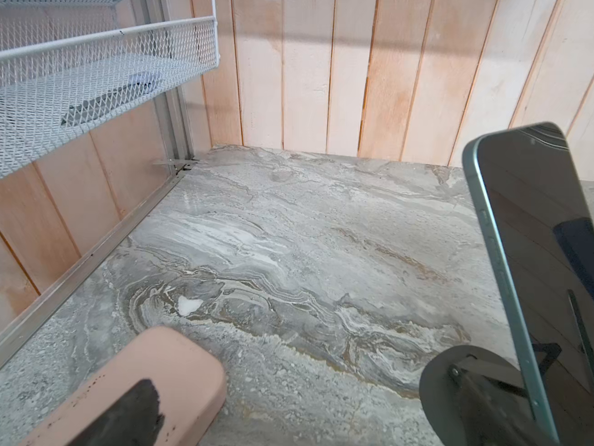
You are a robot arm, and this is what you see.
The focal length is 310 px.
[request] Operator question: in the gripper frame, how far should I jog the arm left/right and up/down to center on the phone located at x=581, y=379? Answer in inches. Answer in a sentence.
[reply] Aligning the claw with the phone located at x=581, y=379 in gripper coordinates takes 5.0 inches right and 1.4 inches down.
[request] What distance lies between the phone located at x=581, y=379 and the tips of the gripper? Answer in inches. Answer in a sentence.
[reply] The fingertips are 5.4 inches from the phone located at x=581, y=379.
